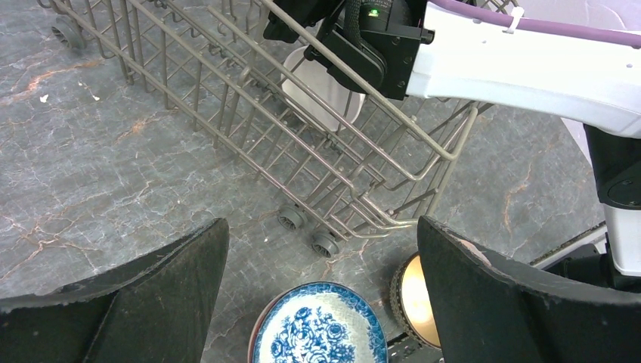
Please compare the spot at pixel x=111, y=200 and the spot at pixel x=202, y=94 and say which is nearer to the camera.
spot at pixel x=111, y=200
depth from camera for the spot at pixel x=106, y=111
(in mm) Number only.
374
Measure the spot at pixel x=111, y=200 to the spot at pixel x=509, y=333, straight line. (in mm) Number only.
377
Pick the farther one: the spot at pixel x=78, y=20 or the spot at pixel x=509, y=333.
spot at pixel x=78, y=20
Could you tell me how far apart the spot at pixel x=441, y=207 and the spot at pixel x=429, y=114 really are in mm? Number only.
175
